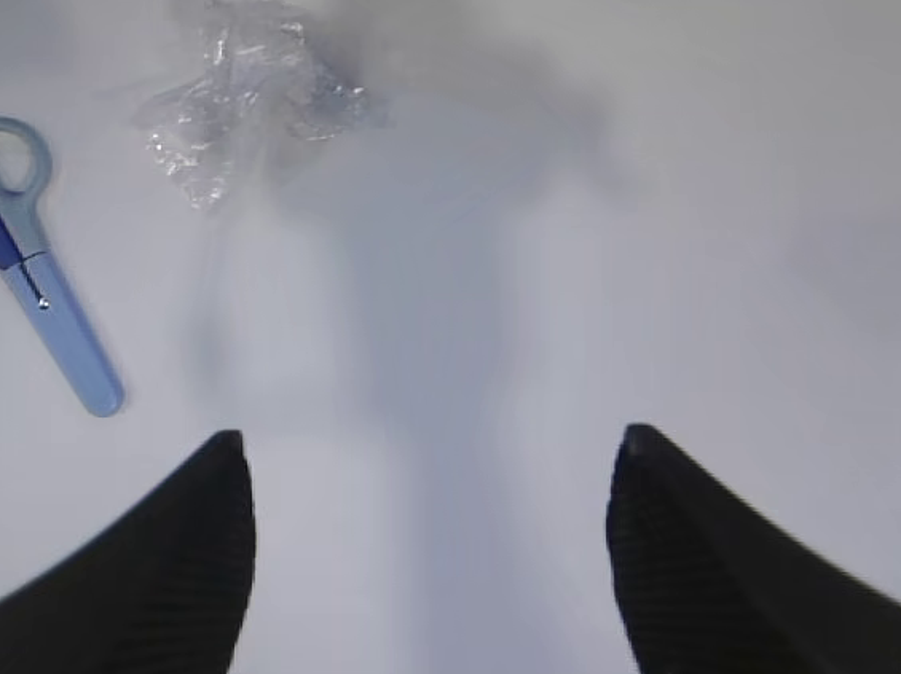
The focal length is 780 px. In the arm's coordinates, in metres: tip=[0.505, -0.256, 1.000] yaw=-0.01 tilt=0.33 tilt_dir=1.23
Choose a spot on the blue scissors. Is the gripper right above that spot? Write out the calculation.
Blue scissors: pixel (3, 220)
Where the gripper would land: (364, 290)
Offset right in the picture ≈ -0.138 m
Offset up in the picture ≈ 0.030 m
Picture right, in the arm's axes = (cos(yaw), sin(yaw)) = (cos(-0.01), sin(-0.01)) = (1.000, -0.010)
Picture up, in the arm's axes = (-sin(yaw), cos(yaw)) = (0.010, 1.000)
Move = offset right × picture right + offset up × picture up = -0.138 × (1.000, -0.010) + 0.030 × (0.010, 1.000) = (-0.138, 0.031) m
Target = tip + move = (0.505, -0.256) + (-0.138, 0.031) = (0.367, -0.225) m
Distance to move = √((-0.138)² + 0.031²) = 0.141 m
Lined up (within 0.02 m)? 0.141 ≥ 0.02, so no
